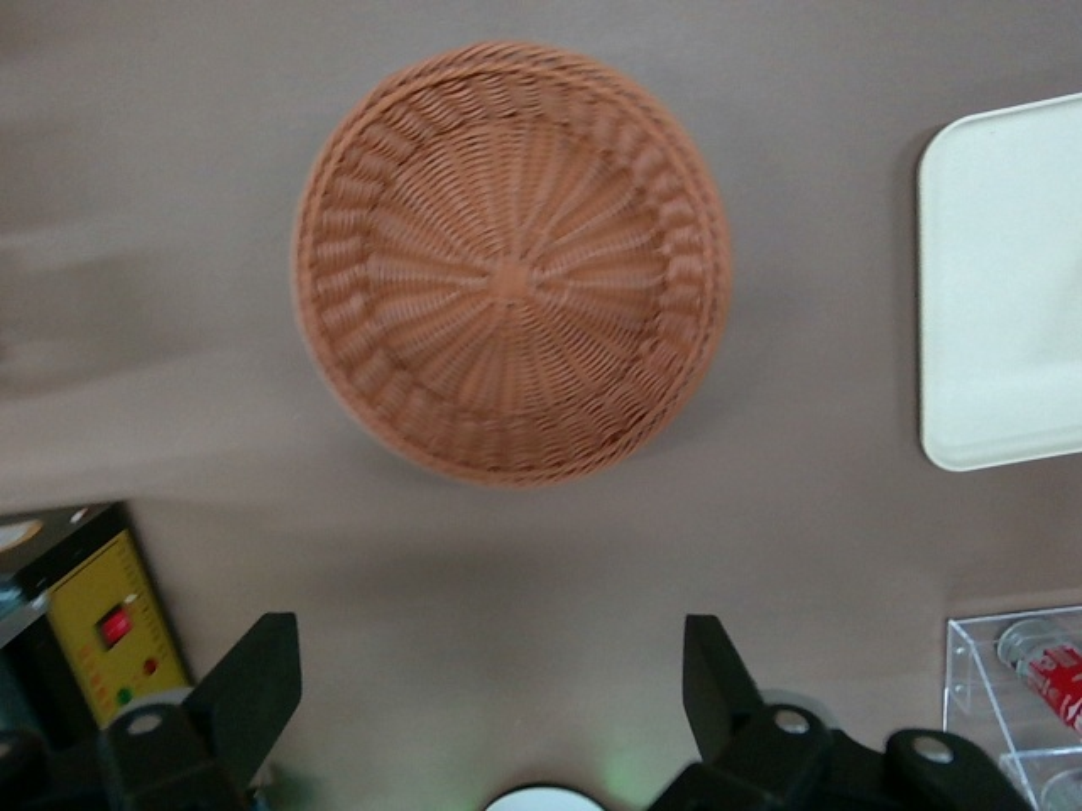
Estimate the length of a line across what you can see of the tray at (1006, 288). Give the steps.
True size ~ 26.6 cm
Opposite edges: (999, 110), (999, 465)
Size in the image = 465 - 110 = 355 px
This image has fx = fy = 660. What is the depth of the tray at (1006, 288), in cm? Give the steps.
Distance from the camera = focal length * true size / size in the image = 660 * 26.6 / 355 = 49.5 cm
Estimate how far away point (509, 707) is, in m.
0.62
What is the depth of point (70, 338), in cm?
51.5
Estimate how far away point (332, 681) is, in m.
0.62
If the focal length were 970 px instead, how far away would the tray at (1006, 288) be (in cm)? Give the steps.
Distance from the camera = focal length * true size / size in the image = 970 * 26.6 / 355 = 72.7 cm
